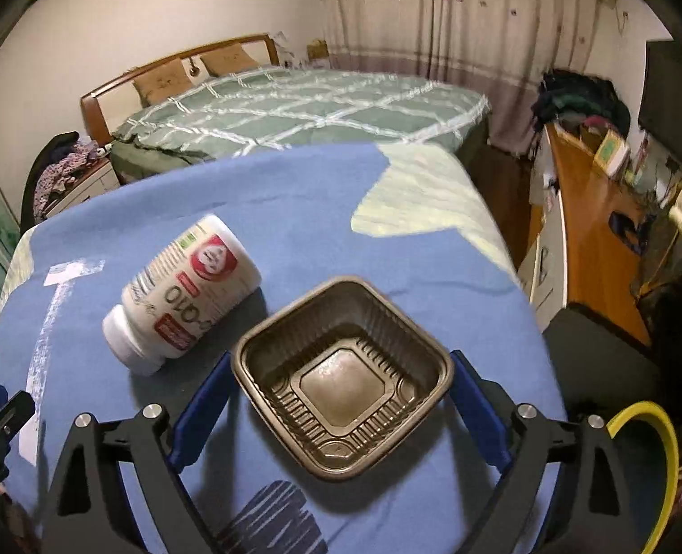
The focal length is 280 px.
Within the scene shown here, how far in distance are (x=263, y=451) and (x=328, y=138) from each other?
795 millimetres

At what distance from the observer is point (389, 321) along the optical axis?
11.4 cm

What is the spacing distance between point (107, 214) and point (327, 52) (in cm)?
331.4

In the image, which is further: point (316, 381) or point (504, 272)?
point (504, 272)

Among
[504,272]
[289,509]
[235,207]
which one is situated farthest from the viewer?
[235,207]

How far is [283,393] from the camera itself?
11.3 cm

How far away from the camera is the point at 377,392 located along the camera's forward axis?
0.12 metres

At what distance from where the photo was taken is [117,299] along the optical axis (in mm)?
152

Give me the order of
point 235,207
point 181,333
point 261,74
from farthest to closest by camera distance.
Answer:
point 261,74 → point 235,207 → point 181,333

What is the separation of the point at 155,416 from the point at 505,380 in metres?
0.15

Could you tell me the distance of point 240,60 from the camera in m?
1.74

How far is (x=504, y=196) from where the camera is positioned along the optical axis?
168.4 centimetres

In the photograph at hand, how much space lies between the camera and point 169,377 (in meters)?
0.12

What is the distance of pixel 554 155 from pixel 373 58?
2.30 metres

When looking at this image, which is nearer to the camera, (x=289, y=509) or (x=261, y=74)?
(x=289, y=509)

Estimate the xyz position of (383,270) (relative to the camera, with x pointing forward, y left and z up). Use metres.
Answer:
(0.160, -0.025, 0.004)

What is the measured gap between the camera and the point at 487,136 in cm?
161.6

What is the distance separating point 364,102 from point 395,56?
1821mm

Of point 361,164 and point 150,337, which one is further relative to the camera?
point 361,164

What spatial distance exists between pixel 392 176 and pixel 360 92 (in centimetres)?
133.2

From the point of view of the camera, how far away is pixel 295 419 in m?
0.11

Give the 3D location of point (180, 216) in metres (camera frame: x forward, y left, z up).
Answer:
(0.201, 0.136, 0.052)

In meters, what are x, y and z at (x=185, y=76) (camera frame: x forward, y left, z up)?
(1.487, 1.228, 1.597)
